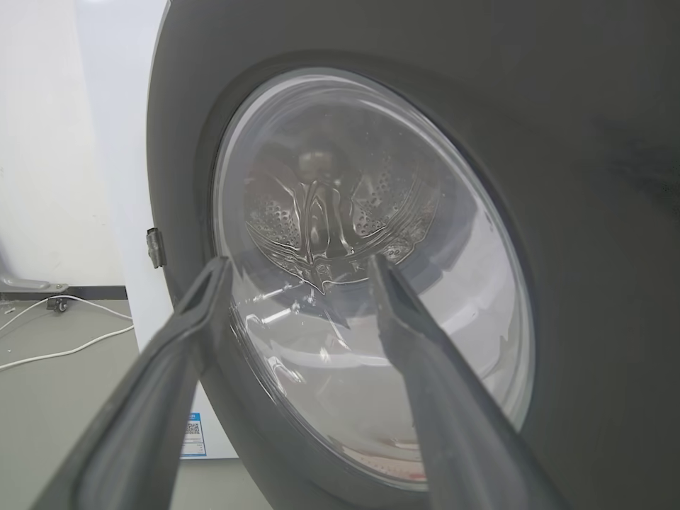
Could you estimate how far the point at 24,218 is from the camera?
92.1 cm

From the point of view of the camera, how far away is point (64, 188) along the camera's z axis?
903mm

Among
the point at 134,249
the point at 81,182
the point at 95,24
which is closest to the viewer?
the point at 95,24

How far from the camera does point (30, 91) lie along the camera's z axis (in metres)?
0.79

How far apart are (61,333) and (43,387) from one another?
21.4 centimetres

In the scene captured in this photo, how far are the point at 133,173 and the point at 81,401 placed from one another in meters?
0.64

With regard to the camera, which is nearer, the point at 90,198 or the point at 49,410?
the point at 49,410

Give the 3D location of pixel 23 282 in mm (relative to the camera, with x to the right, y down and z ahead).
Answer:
(-999, 88, 985)

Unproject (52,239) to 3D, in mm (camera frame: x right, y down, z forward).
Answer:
(-871, -47, 959)

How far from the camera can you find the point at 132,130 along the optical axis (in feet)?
1.19

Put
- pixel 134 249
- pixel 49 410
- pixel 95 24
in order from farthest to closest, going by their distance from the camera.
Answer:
pixel 49 410 > pixel 134 249 > pixel 95 24

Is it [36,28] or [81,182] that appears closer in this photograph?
[36,28]

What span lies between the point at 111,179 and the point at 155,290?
6.01 inches

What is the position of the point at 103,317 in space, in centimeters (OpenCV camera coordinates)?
(-72.3, 19.4, 99.6)

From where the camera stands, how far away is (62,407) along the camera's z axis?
2.298 feet

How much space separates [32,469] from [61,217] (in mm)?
676

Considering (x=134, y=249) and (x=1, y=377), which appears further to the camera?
(x=1, y=377)

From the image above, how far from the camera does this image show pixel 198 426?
0.56 m

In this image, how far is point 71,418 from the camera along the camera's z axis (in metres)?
0.68

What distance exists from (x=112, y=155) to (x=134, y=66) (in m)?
0.10

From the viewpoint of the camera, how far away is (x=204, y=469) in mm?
611

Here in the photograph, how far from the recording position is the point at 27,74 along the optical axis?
77.0cm

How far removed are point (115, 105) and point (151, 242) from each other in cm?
15.7
